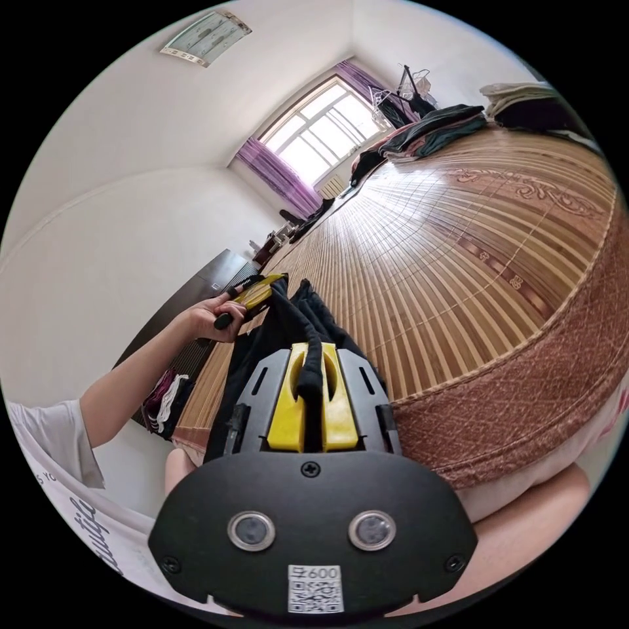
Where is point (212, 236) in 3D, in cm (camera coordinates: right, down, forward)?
(-162.2, -138.7, 258.8)

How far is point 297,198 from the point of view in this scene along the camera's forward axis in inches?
166.15

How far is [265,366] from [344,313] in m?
0.233

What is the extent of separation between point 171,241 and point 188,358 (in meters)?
1.718

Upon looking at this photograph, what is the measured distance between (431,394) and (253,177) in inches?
228.52

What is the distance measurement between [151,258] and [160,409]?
6.298 ft

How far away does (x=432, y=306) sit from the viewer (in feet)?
0.568

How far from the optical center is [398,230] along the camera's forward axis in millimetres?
334

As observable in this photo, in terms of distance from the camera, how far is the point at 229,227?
2.974 m

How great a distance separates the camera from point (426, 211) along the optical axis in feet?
0.899

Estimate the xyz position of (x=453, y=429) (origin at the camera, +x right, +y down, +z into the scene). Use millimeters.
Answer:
(97, 74, 92)

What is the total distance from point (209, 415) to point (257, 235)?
12.243 ft

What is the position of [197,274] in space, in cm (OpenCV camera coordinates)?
(-149.4, -62.1, 210.5)

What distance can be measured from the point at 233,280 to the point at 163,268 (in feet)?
3.219

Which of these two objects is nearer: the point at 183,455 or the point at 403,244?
the point at 403,244

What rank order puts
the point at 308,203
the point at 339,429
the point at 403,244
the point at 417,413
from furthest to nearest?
the point at 308,203 > the point at 403,244 > the point at 417,413 > the point at 339,429

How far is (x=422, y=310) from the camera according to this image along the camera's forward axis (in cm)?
18.1

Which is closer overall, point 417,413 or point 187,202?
point 417,413

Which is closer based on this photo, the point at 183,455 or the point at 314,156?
the point at 183,455

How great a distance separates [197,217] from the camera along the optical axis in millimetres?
2499

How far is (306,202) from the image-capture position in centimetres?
426.1

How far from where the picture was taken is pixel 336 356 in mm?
99

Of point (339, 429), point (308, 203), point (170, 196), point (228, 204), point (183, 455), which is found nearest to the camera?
point (339, 429)
